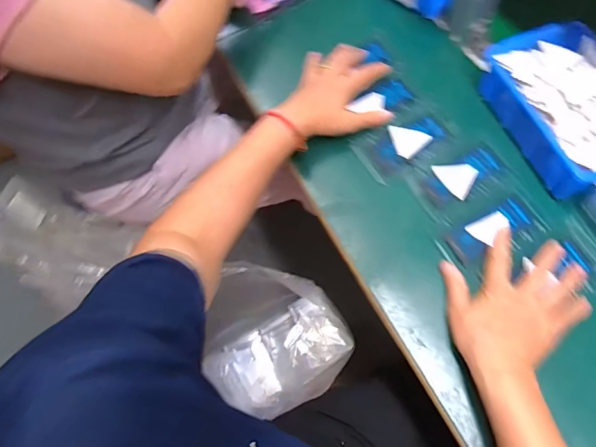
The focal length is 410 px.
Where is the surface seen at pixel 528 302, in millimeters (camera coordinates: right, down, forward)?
(231, 79, 394)

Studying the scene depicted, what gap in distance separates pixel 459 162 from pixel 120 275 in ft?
1.279

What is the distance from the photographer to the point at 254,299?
80.1cm

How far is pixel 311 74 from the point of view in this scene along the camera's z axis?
55.0 centimetres

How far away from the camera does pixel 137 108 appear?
25.54 inches

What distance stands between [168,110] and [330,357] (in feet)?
1.530

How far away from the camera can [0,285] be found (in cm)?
139.7

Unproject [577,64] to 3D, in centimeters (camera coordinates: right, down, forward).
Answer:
(32.1, -18.3, 44.5)

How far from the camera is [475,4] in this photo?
0.511 metres

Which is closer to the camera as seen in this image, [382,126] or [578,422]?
[578,422]

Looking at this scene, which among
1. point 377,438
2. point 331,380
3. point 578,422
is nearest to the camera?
point 578,422

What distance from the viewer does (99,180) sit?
2.359 ft

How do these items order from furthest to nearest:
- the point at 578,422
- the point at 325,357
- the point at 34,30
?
1. the point at 325,357
2. the point at 34,30
3. the point at 578,422

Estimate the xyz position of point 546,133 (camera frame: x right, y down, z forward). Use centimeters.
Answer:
(27.8, -10.0, 43.6)

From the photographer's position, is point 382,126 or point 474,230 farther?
point 382,126

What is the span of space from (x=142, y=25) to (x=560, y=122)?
0.474m

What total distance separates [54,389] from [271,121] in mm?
348

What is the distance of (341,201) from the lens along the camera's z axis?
51.5cm

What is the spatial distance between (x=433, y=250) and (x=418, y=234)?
0.026 m

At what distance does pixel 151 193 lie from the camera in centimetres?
76.1

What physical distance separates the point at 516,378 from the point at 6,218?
3.047 feet

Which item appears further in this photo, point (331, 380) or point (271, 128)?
point (331, 380)

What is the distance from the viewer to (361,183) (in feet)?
1.683
